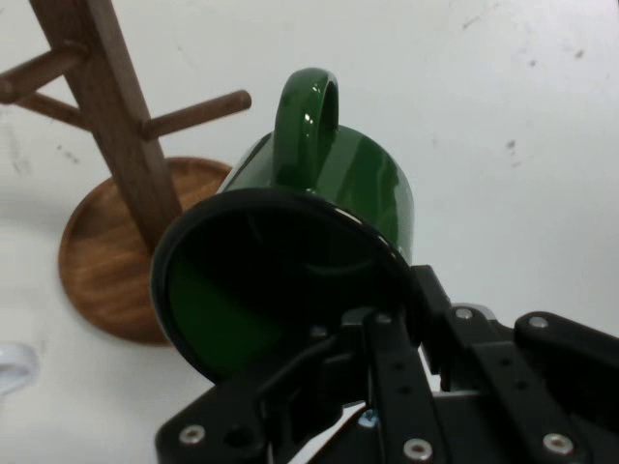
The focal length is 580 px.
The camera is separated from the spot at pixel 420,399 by 4.3 inches.
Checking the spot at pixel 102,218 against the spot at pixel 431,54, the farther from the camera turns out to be the spot at pixel 431,54.
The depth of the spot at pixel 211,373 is 8.0 inches.
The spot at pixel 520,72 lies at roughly 20.7 inches from the camera.
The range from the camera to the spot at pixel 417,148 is 18.7 inches.
